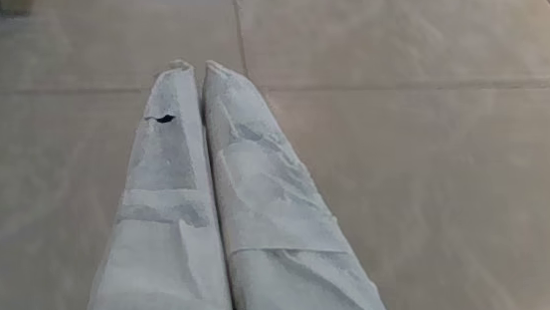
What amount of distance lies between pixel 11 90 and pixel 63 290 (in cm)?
40.2

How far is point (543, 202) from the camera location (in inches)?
40.42

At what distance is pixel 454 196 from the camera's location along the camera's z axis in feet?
3.329

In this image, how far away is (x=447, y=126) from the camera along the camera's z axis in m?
1.111

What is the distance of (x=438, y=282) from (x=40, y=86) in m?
0.684

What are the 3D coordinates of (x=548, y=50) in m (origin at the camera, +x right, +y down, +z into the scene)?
(0.475, -0.189, 1.268)

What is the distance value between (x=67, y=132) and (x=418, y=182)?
1.773ft

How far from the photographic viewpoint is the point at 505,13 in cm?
133.3

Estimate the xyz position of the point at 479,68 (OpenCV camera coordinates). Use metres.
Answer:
(0.345, -0.152, 1.215)

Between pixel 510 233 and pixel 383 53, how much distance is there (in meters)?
0.392

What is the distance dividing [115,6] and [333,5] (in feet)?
1.390

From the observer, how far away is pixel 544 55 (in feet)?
4.113

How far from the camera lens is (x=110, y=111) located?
3.428 feet

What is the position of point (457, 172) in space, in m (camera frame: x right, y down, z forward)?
(0.262, 0.025, 1.045)

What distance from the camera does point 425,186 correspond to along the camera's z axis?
101.9 cm

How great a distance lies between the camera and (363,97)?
113.3 centimetres

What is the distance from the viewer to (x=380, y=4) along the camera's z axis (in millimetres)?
1312
